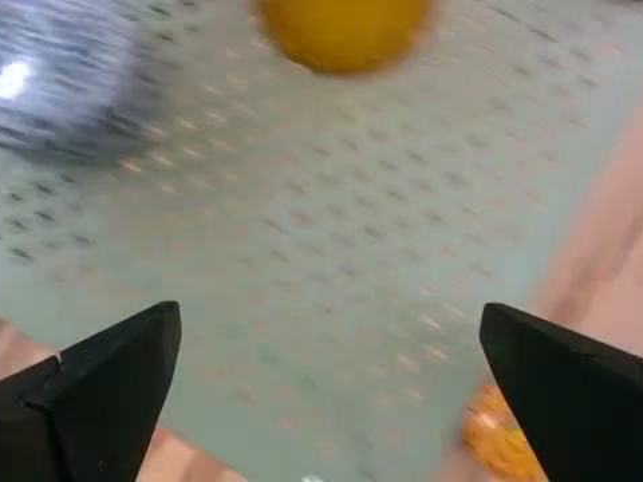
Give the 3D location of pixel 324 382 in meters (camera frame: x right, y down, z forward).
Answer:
(0.001, 0.049, 0.150)

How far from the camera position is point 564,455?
0.082m

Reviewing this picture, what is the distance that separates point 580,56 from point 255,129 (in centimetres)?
12.3

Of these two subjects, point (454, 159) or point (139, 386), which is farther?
point (454, 159)

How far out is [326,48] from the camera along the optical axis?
155mm

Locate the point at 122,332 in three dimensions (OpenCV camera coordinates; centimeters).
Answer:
(-3.9, 1.8, 8.3)

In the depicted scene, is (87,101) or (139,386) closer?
(139,386)

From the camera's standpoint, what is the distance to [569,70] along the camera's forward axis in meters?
0.165

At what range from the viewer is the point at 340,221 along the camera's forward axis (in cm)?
15.6

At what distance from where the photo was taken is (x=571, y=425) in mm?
81

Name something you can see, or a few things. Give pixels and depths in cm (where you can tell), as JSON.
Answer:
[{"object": "amber holder", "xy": [342, 30], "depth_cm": 14.9}, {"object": "clear holder", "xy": [30, 81]}]

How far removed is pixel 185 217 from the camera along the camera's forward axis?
0.154 meters

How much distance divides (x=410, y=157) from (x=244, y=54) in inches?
2.89

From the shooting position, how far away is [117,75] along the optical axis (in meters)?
0.124

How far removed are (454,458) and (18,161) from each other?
30.2 centimetres

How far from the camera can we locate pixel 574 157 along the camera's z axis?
161 mm

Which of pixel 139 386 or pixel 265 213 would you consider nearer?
pixel 139 386

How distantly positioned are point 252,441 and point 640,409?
0.383 ft
